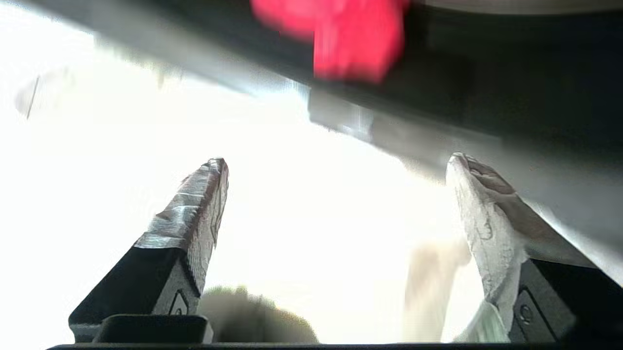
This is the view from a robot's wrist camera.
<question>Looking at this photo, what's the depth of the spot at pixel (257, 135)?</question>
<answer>66.4 centimetres.</answer>
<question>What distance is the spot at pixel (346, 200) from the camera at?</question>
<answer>64.7 centimetres.</answer>
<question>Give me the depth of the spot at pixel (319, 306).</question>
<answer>68.2 centimetres.</answer>
